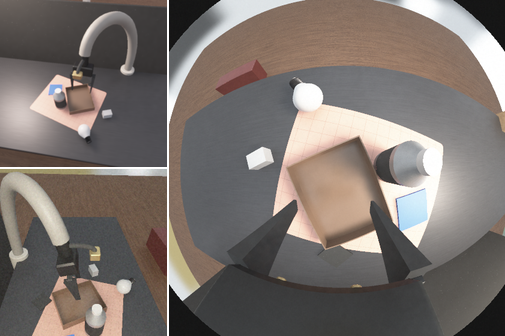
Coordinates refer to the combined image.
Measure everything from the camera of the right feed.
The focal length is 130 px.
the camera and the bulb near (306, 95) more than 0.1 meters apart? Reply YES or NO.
YES
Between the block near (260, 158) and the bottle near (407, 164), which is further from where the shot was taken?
the block
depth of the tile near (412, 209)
approx. 0.229 meters
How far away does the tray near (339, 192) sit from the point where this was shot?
approx. 0.235 meters
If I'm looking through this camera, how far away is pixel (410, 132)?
approx. 0.240 meters
